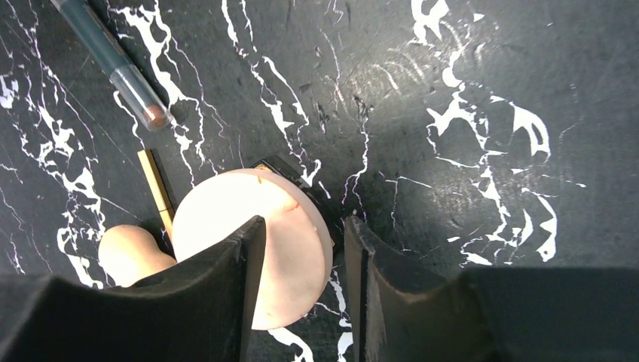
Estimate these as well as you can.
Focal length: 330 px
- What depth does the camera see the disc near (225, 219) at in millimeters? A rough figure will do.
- Approximately 164 mm.
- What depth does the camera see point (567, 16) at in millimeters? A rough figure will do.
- Approximately 142 mm.
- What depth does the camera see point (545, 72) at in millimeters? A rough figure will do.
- Approximately 148 mm.
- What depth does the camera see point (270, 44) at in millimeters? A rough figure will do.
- Approximately 177 mm.
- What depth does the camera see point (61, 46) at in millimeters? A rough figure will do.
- Approximately 210 mm.
